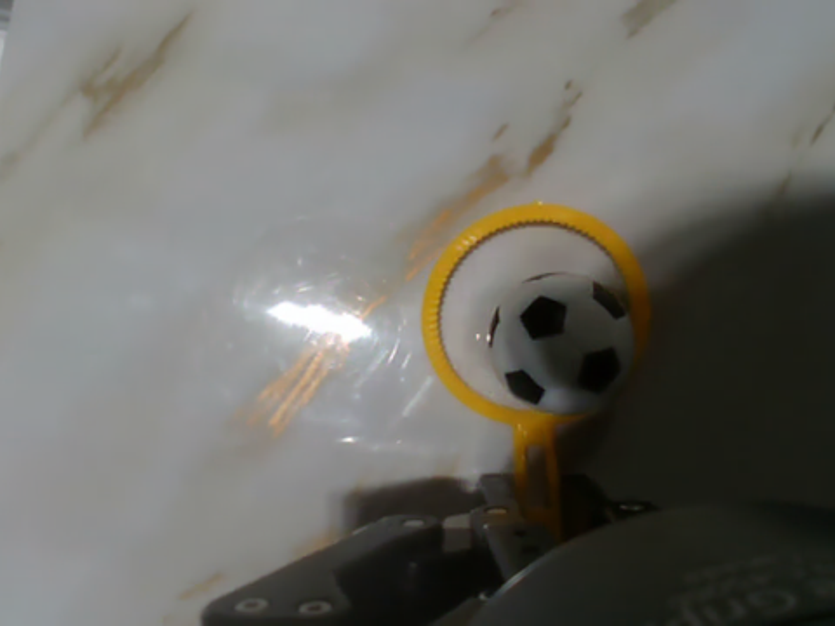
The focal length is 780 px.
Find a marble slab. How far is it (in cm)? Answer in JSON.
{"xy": [247, 150], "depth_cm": 21.7}
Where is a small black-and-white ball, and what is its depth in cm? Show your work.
Location: (561, 329)
Edge pixels: (495, 310), (626, 375)
Size in pixels = √((626 - 495)² + (375 - 310)²) = 146 px
Actual size ≈ 3.4 cm
Depth = focal length · actual size / size in pixels = 780 · 3.4 / 146 = 18.2 cm
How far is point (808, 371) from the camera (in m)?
0.213
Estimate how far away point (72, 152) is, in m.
0.219
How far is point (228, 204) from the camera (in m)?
0.217
